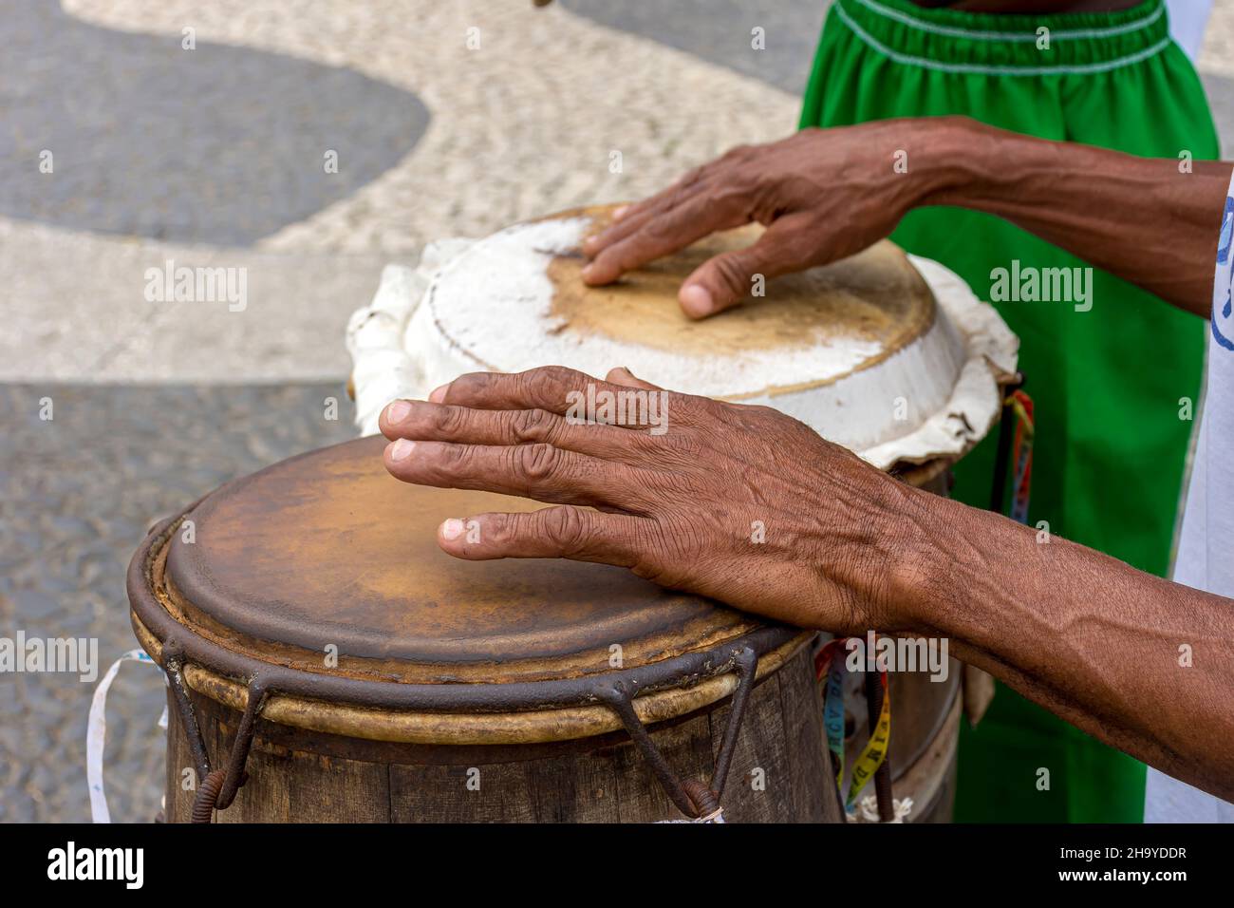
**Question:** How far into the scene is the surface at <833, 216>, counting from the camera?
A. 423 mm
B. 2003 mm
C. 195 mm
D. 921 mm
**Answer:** D.

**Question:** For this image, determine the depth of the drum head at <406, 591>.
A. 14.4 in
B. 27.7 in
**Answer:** B.

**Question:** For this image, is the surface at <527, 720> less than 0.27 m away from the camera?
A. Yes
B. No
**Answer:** B.

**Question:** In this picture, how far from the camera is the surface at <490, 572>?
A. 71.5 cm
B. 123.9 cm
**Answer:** A.

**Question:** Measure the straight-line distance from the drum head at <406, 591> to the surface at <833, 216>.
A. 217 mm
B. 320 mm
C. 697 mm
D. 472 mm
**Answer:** B.

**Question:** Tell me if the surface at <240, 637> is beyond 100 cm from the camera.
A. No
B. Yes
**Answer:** A.

